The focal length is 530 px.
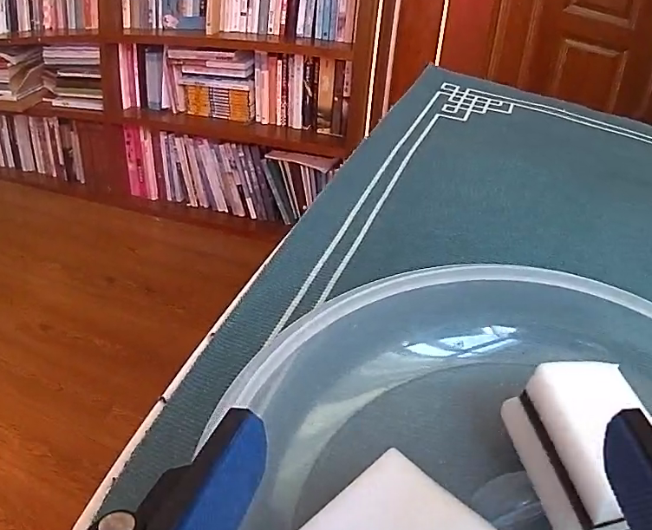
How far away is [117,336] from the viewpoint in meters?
1.23

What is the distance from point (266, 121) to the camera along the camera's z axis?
140.5 cm

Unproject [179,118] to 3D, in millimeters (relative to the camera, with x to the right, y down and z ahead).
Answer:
(-439, -419, 1476)

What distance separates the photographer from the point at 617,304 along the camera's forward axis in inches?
8.02

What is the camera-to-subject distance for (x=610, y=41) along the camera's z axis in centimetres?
109.3

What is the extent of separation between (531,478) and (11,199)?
2040 millimetres

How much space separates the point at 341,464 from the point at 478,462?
5.1cm

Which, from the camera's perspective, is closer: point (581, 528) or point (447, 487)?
point (581, 528)

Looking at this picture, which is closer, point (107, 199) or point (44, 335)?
point (44, 335)

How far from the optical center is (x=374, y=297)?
0.21 m

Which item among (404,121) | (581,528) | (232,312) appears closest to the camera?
(581,528)

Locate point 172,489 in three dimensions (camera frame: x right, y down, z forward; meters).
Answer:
(-0.029, 0.039, 0.088)

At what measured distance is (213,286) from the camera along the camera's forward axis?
4.536ft

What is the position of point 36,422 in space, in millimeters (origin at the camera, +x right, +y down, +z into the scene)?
(-649, 328, 1011)

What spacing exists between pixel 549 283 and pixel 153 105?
151.4 cm

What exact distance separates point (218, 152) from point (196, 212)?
221 millimetres

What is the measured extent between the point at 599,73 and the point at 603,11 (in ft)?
0.53

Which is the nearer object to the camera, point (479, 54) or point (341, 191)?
point (341, 191)

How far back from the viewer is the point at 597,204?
337mm

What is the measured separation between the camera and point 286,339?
187 mm

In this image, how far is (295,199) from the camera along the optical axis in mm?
1491

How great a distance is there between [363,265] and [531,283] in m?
0.10

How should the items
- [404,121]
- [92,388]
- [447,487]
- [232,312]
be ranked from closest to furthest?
1. [447,487]
2. [232,312]
3. [404,121]
4. [92,388]
